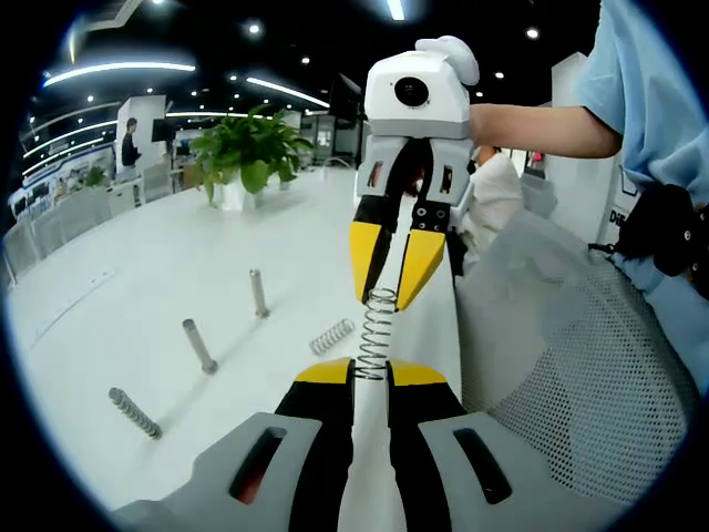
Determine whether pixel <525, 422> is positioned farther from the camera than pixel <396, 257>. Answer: Nope.
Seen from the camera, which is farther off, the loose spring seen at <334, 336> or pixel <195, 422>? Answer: The loose spring seen at <334, 336>.
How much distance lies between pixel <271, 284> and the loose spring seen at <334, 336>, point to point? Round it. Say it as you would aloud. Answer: Thirteen centimetres.
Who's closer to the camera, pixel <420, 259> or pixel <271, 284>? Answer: Pixel <420, 259>.
